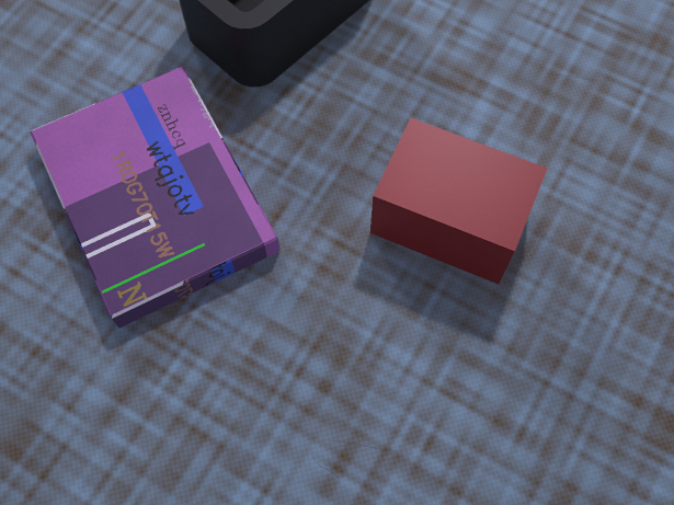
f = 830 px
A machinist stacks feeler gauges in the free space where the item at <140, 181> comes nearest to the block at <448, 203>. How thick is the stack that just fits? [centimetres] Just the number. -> 4
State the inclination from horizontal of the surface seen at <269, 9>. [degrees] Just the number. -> 1
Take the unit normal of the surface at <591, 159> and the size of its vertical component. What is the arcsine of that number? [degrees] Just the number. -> 90
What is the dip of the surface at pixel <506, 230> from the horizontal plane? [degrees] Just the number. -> 0
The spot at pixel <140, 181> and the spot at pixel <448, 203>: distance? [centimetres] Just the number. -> 12
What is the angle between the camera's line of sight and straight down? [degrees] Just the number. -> 23
